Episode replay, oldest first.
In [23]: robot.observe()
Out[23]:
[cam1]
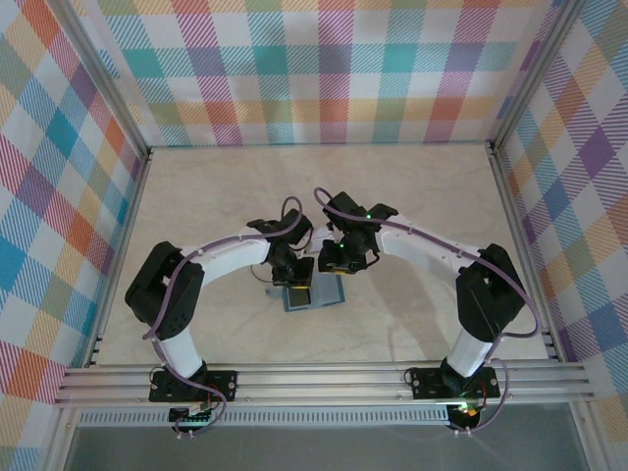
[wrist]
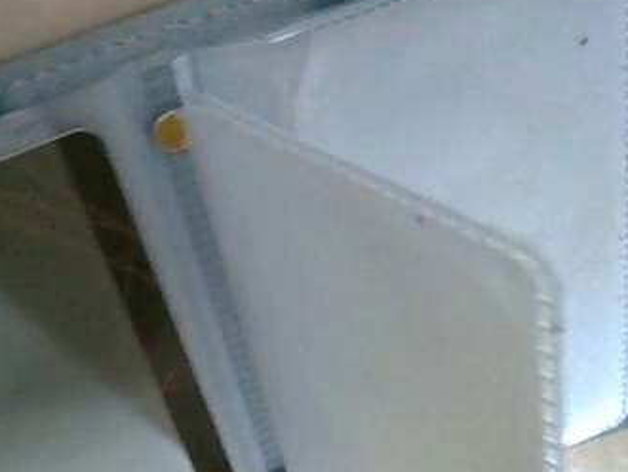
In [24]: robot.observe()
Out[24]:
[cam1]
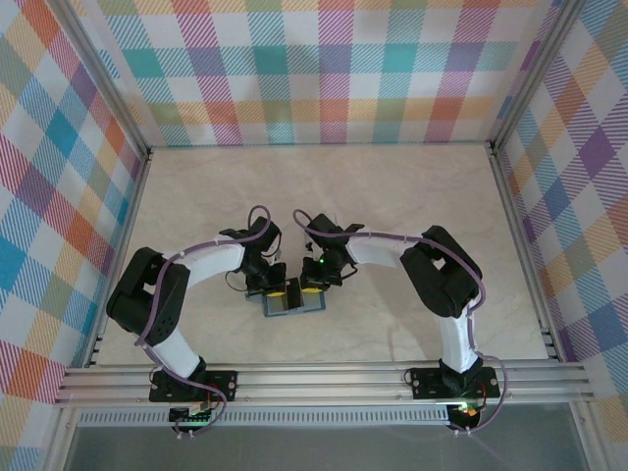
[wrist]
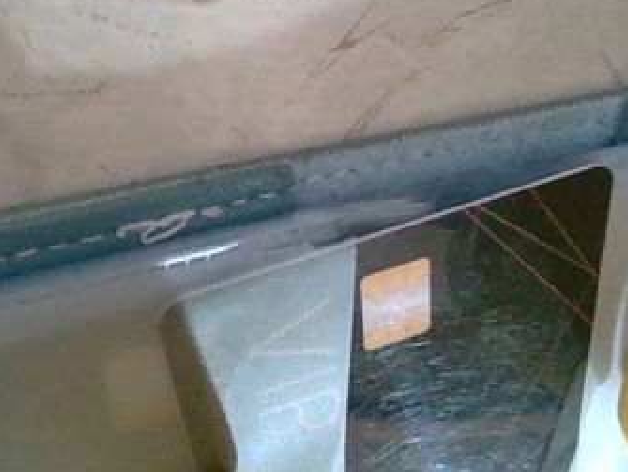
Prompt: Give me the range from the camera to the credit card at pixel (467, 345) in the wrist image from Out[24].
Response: The credit card at pixel (467, 345) in the wrist image from Out[24] sits about 99 millimeters away.

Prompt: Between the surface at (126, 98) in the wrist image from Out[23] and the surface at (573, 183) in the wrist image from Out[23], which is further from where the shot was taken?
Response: The farther one is the surface at (573, 183) in the wrist image from Out[23].

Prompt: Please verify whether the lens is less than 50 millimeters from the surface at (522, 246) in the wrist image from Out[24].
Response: no

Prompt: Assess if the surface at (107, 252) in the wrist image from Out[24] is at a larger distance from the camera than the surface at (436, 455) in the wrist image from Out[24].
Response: no

